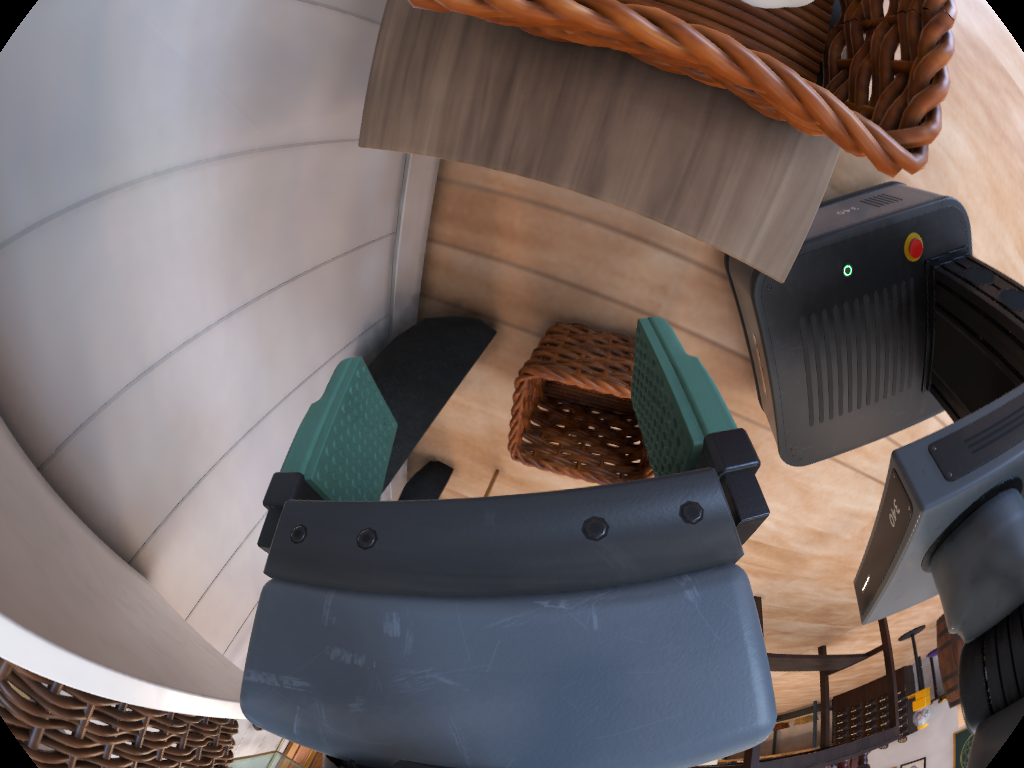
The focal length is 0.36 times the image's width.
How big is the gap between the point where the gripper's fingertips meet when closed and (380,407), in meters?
0.05

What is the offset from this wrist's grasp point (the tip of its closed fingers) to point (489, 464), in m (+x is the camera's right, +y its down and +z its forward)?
(-0.072, 0.272, 1.078)

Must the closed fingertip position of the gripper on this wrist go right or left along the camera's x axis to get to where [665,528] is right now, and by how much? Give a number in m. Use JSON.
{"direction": "right", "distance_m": 0.030}

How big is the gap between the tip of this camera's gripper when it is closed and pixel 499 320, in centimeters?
78.1

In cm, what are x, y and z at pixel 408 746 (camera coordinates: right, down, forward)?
(-1.5, 5.4, 3.4)

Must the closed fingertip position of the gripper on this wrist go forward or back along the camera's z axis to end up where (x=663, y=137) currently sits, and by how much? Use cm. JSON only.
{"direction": "forward", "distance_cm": 9.1}

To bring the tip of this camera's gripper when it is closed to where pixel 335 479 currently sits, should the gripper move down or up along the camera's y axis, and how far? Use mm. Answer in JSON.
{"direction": "down", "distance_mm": 30}

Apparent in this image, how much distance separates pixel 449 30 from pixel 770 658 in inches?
93.90

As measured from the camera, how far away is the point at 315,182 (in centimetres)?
42.0

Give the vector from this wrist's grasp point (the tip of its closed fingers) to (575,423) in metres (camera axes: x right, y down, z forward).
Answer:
(0.159, 0.099, 0.759)

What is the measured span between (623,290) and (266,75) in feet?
2.46

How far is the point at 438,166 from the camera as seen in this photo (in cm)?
71.0

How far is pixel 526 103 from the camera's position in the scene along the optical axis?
0.24 metres

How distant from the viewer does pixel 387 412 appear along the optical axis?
138 millimetres

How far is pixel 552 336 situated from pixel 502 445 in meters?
0.48

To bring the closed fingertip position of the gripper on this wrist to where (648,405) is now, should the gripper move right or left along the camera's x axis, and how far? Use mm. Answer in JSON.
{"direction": "right", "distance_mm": 47}

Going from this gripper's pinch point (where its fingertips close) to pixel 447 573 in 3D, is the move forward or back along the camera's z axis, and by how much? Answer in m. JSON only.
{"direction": "back", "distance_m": 0.074}

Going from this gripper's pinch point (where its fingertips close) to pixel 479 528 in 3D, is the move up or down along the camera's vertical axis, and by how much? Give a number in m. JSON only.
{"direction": "down", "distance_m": 0.028}

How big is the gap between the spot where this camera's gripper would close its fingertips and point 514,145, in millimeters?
233

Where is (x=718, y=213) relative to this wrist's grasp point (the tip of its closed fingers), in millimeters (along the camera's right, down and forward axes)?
(169, -135, 110)
